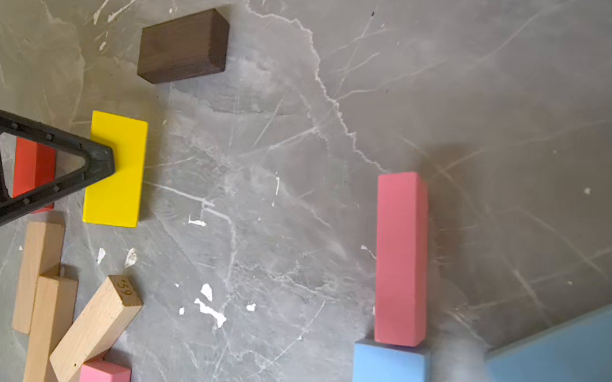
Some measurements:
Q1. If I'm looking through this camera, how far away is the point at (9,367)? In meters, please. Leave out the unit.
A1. 0.268

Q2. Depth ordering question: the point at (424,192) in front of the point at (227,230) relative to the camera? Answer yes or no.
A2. Yes

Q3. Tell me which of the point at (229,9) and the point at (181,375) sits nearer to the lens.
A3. point at (181,375)

